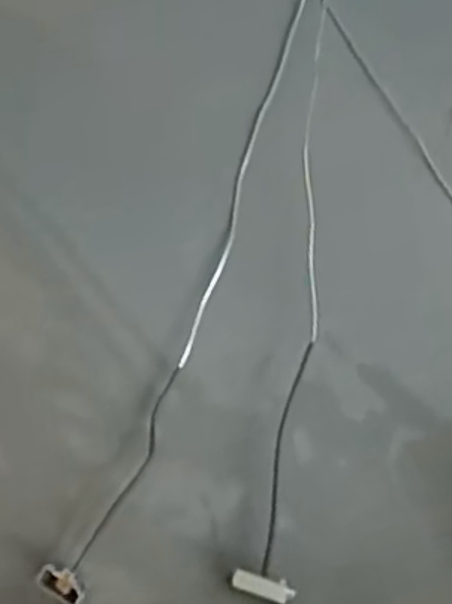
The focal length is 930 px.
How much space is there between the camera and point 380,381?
0.607 m

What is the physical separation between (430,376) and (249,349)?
0.391 feet

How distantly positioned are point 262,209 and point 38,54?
0.821ft

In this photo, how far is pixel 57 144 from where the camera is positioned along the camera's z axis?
2.453ft

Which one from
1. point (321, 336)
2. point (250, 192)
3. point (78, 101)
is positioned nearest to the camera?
point (321, 336)

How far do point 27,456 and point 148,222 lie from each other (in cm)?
25.1

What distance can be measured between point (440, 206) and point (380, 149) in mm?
62

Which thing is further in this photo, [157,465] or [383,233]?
[383,233]

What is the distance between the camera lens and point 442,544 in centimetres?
56.2

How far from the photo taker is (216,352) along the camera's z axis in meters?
0.606

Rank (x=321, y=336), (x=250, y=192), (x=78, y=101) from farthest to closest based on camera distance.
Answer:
1. (x=78, y=101)
2. (x=250, y=192)
3. (x=321, y=336)

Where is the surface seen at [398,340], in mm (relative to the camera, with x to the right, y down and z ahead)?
(114, 26, 616)

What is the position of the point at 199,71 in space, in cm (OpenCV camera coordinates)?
(-2.3, -19.7, 79.4)

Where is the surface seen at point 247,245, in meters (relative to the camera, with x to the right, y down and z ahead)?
(0.015, -0.040, 0.649)

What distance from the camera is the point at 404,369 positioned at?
61.1 centimetres

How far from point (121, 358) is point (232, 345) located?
0.239 feet

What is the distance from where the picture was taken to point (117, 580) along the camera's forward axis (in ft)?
1.776

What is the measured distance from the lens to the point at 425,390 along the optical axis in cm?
60.7

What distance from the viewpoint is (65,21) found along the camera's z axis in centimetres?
77.7

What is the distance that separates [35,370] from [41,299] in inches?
2.41

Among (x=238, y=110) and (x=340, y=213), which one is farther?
(x=238, y=110)

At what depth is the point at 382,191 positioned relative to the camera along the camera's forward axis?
2.163 ft

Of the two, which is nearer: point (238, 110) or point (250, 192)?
point (250, 192)
